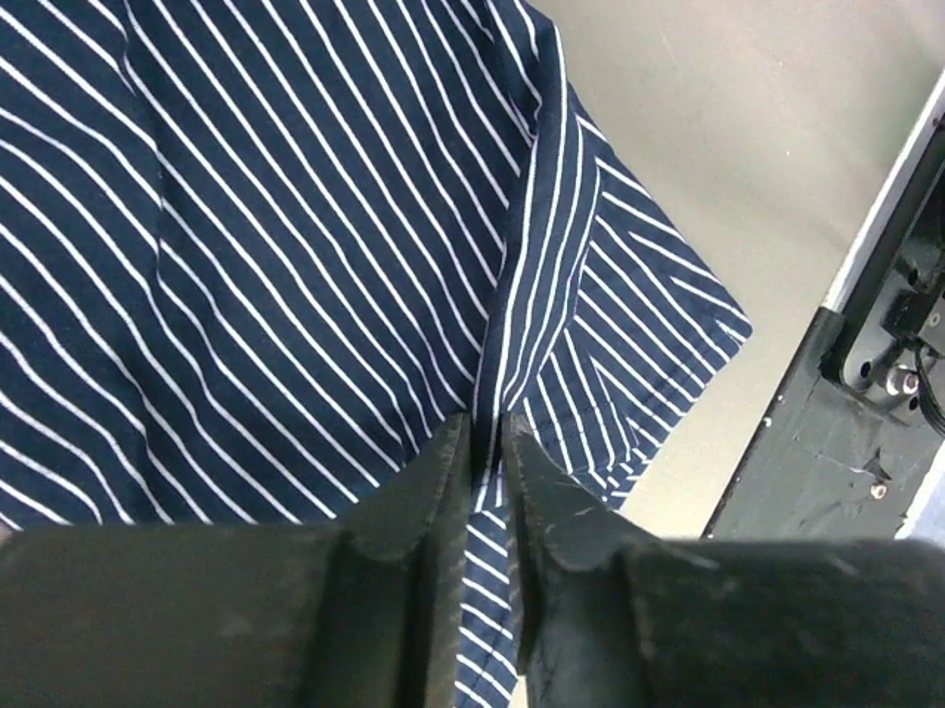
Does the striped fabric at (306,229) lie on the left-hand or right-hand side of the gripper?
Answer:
Left, as far as I can tell.
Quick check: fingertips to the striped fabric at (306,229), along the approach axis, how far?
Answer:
About 1 inch along the axis.
